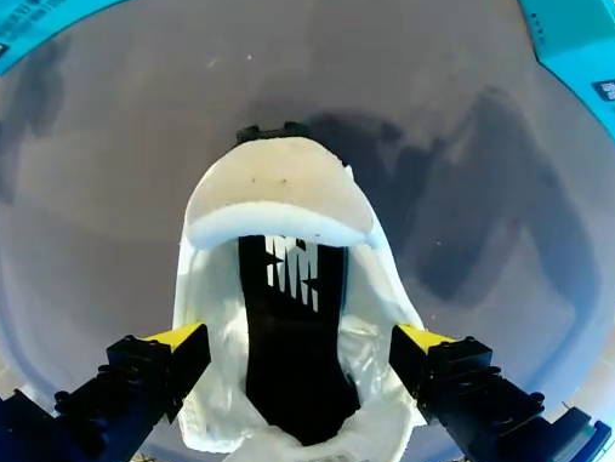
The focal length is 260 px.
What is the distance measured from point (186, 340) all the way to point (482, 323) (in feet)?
0.85

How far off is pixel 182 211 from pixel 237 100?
0.287 ft

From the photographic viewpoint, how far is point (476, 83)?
0.508 ft

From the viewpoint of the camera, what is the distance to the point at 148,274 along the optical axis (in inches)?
6.92

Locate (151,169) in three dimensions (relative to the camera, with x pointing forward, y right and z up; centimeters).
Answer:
(15.9, -11.5, 4.6)

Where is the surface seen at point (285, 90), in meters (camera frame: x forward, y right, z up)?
(0.154, -0.014, 0.095)

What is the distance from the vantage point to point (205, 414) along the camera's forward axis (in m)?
0.09

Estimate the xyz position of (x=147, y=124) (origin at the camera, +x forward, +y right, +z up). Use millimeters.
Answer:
(152, -119, 81)

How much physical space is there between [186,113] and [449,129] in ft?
0.64

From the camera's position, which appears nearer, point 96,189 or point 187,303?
point 187,303

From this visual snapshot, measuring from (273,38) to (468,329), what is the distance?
0.996 feet

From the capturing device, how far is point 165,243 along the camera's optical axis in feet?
0.56

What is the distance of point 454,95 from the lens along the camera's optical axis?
0.517ft

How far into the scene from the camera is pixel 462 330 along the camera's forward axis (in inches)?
7.94

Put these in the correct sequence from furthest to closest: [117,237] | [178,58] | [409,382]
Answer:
[117,237]
[178,58]
[409,382]

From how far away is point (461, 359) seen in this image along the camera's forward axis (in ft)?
0.21

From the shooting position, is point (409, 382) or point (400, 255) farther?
point (400, 255)

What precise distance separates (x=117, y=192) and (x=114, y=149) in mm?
35

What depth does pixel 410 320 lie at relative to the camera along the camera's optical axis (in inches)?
4.01

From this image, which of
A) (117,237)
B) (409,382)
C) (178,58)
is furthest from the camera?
(117,237)

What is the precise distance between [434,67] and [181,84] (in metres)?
0.19

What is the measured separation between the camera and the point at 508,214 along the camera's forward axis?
0.591 ft

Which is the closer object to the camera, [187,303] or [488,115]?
[187,303]
